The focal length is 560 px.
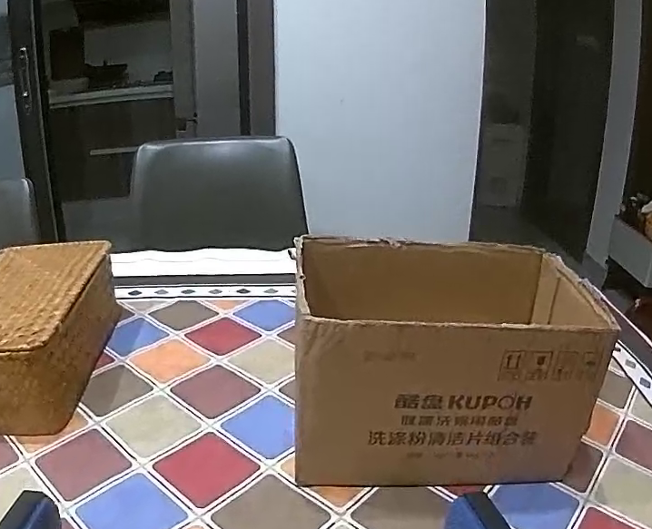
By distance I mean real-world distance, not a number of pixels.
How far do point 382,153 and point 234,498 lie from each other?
4.364 feet

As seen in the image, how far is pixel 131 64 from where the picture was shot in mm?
3521

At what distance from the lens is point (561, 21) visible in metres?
3.11

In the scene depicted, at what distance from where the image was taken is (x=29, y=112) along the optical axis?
1.52 m

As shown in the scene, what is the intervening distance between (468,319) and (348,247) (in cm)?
13.7

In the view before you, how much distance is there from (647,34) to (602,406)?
7.983 ft

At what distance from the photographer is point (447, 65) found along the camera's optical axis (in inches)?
59.71

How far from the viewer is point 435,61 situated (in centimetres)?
150.9

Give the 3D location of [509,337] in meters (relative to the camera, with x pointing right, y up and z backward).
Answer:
(0.123, -0.045, -0.357)

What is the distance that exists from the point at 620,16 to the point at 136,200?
2546 mm

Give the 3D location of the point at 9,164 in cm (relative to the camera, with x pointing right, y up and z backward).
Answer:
(-103.0, 36.7, -162.7)

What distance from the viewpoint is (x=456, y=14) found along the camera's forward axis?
4.779ft

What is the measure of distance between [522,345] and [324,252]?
194 millimetres

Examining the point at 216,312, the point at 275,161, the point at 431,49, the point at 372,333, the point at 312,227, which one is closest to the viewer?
the point at 372,333

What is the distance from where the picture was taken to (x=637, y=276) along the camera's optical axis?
232.6cm

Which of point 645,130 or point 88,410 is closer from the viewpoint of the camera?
point 88,410

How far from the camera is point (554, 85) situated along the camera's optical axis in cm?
330.0

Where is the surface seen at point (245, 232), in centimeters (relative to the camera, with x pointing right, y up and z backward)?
(-17.6, 7.2, -123.1)

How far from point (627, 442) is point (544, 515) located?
15.2 cm

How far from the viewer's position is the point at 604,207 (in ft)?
8.84

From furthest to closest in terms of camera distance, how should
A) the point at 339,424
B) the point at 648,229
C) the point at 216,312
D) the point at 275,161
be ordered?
the point at 648,229 → the point at 275,161 → the point at 216,312 → the point at 339,424

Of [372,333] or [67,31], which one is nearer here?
[372,333]

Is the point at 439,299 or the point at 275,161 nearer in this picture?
the point at 439,299
